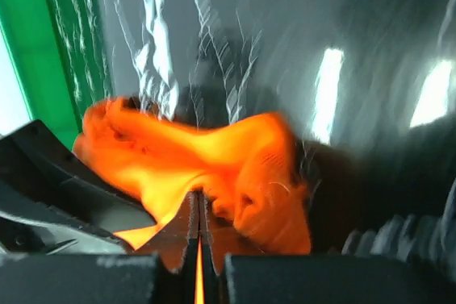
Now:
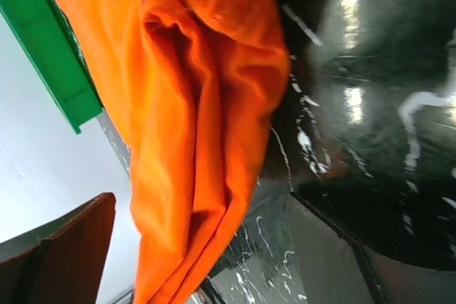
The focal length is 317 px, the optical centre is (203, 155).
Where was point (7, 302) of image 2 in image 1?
on the gripper
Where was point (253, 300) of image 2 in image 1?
out of view
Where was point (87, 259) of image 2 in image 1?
on the gripper
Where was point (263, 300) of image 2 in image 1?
out of view
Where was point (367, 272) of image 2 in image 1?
on the gripper
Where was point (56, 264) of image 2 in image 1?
on the gripper
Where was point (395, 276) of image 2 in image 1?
on the gripper
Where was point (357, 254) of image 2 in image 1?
on the gripper
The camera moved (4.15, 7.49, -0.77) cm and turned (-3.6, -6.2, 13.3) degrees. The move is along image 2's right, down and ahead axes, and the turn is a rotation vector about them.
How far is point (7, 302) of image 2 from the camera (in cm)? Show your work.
Same point in image 1: it moves with the camera, so can't triangulate
Estimated depth ≈ 6.5 cm
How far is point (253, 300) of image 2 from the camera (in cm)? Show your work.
Same point in image 1: out of view, so can't triangulate
Estimated depth ≈ 34.5 cm
